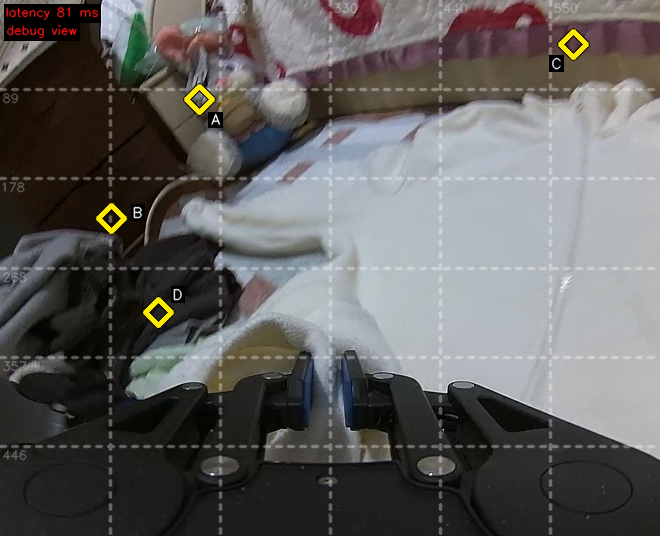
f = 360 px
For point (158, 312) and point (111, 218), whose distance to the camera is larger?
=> point (111, 218)
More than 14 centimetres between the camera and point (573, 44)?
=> yep
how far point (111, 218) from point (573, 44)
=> 89.8 centimetres
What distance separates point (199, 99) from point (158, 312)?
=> 62.4 centimetres
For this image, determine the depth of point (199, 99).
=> 83.4 centimetres
